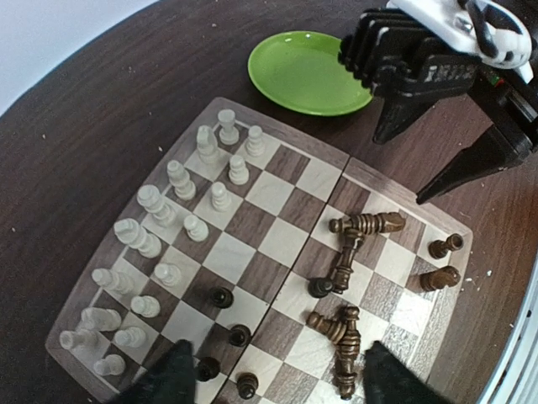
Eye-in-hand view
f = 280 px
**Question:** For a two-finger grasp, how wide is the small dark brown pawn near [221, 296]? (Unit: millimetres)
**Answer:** Around 16 mm, I'd say.

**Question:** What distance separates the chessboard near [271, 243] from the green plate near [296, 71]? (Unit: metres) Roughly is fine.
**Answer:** The distance is about 0.21 m.

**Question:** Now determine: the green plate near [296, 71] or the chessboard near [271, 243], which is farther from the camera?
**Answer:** The green plate is farther.

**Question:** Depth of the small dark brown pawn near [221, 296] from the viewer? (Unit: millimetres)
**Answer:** It's roughly 186 mm from the lens.

